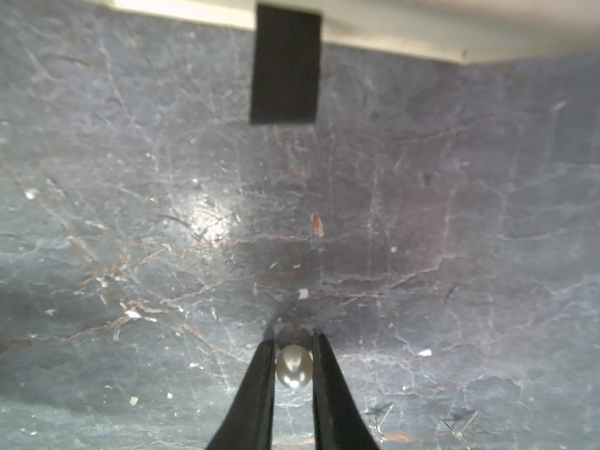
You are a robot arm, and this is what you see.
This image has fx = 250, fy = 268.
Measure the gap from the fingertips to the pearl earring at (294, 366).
~0.3 cm
